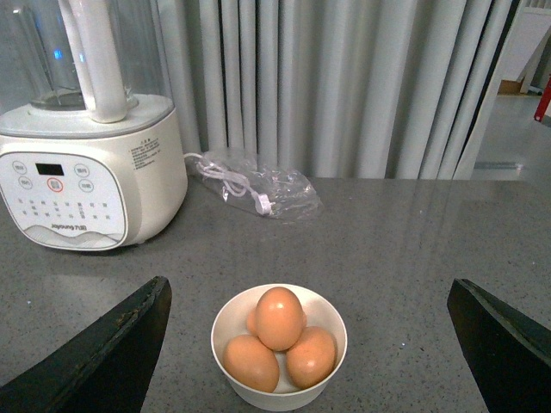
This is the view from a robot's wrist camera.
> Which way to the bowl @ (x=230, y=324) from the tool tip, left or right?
left
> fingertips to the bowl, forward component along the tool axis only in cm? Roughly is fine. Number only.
15
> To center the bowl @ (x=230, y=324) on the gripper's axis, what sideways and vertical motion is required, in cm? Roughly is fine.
left: 5; down: 18
